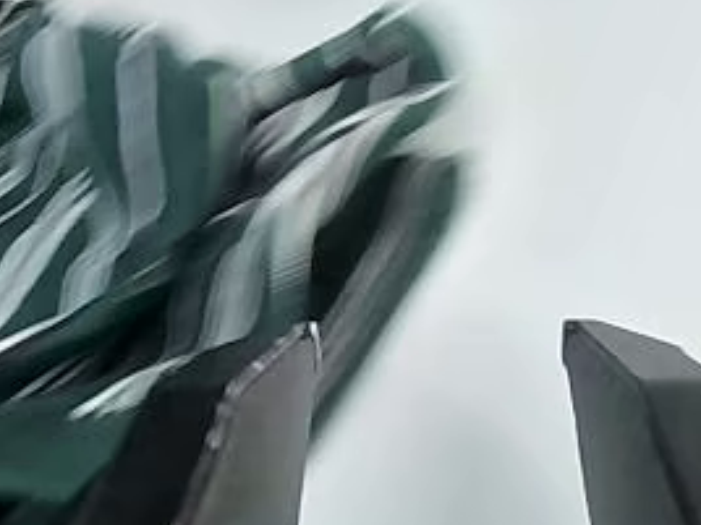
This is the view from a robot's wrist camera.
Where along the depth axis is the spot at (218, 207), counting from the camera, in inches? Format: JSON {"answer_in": 8.3}
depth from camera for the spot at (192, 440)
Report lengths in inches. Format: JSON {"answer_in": 2.6}
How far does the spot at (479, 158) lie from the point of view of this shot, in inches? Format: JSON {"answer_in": 7.5}
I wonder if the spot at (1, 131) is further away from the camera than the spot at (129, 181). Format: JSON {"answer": true}
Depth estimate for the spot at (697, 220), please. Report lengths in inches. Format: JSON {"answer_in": 6.0}
